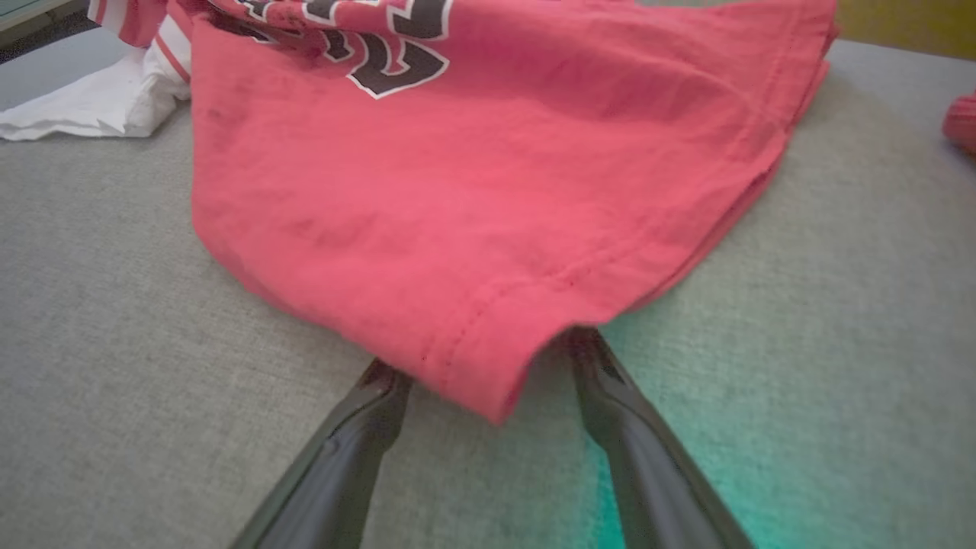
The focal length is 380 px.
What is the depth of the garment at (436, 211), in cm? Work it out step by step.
Actual size ≈ 18.1 cm
Opposite edges: (193, 211), (744, 211)
Size in the image = 744 − 193 = 551 px
Depth = focal length × actual size / size in the image = 380 × 18.1 / 551 = 12.5 cm
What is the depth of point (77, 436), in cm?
10.1
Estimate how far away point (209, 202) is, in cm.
12.1
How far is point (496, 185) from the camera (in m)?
0.126
